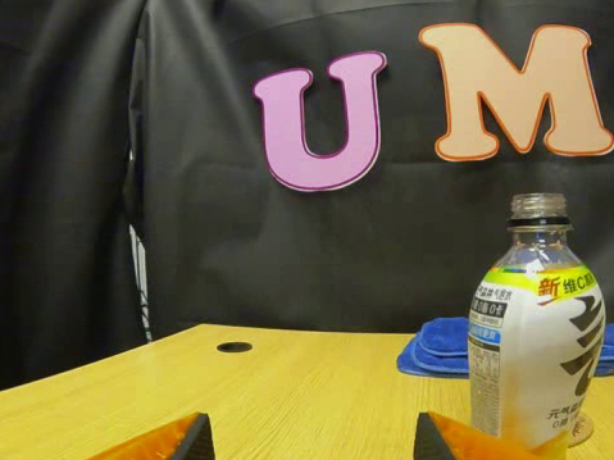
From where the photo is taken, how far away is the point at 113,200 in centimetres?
88.4

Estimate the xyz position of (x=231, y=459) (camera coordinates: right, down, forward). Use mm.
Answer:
(-65, 217, 290)

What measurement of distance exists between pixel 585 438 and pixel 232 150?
917 mm

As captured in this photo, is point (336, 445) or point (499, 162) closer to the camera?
point (336, 445)

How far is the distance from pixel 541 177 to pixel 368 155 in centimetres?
36.3

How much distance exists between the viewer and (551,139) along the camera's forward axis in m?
0.694

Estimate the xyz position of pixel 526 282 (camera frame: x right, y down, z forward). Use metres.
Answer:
(0.095, 0.026, 0.159)

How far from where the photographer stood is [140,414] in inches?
14.54

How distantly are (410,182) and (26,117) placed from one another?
2.704ft

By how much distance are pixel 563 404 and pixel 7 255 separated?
2.868ft

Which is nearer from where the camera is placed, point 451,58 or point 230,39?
point 451,58

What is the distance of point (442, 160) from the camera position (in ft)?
2.561

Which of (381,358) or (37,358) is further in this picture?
(37,358)

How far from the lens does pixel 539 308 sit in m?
0.150

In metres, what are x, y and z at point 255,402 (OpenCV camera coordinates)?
(-0.059, 0.220, 0.420)

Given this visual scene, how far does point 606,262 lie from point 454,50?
1.905 feet

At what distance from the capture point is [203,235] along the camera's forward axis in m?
0.926

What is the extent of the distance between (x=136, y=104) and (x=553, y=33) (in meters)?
1.006

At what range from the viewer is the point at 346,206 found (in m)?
0.868

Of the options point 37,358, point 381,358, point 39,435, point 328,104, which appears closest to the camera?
point 39,435

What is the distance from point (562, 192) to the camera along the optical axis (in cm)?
69.7

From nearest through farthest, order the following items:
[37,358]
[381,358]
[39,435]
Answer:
[39,435], [381,358], [37,358]

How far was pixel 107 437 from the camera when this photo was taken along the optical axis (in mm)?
306
